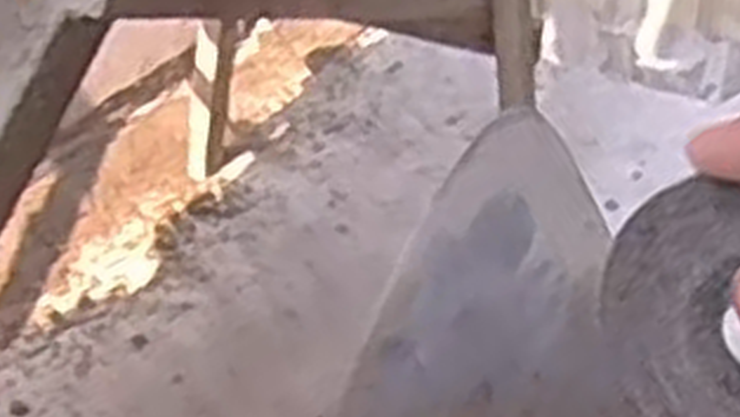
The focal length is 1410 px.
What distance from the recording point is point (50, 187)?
6.673ft

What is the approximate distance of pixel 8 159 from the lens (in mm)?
959

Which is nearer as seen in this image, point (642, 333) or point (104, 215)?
point (642, 333)

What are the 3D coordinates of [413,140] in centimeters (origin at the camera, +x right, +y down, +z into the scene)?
(6.6, -10.4, 214.2)

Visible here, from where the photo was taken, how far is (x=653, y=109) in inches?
89.33

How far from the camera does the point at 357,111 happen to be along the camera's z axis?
2207 millimetres

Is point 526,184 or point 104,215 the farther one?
point 104,215

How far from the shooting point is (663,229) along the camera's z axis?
0.280 metres

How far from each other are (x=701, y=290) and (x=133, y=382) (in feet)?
4.885

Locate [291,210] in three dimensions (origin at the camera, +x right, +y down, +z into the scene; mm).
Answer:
(-110, 3, 1988)

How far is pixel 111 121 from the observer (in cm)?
210.2

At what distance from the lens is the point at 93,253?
1.914 m

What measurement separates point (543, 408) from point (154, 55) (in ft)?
6.147

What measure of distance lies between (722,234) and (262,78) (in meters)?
2.036

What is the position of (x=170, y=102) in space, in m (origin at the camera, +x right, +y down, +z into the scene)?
(-0.300, -0.161, 2.153)

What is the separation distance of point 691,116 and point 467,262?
2.004 m

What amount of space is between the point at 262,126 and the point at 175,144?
0.475ft

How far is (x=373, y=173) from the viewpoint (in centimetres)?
207.4

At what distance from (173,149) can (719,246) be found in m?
1.859

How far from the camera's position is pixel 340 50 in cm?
237.6
